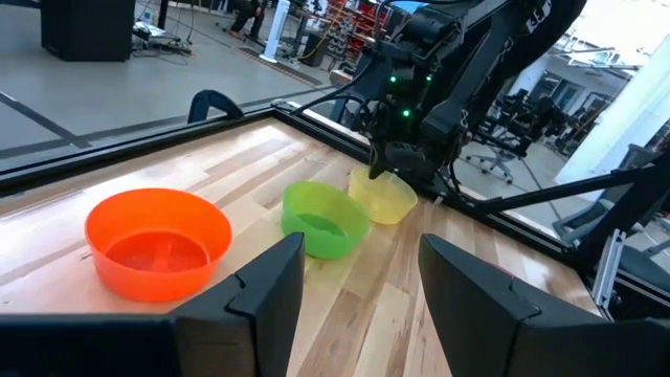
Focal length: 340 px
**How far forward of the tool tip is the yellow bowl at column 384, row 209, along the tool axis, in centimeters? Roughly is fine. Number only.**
41

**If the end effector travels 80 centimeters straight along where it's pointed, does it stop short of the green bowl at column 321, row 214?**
No.

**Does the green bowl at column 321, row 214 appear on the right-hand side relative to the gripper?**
No.

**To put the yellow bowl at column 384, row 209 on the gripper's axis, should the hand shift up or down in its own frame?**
down

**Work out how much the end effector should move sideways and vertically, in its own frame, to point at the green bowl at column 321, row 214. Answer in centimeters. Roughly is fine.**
left: 3; down: 14

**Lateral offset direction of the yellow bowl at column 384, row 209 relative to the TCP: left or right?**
right

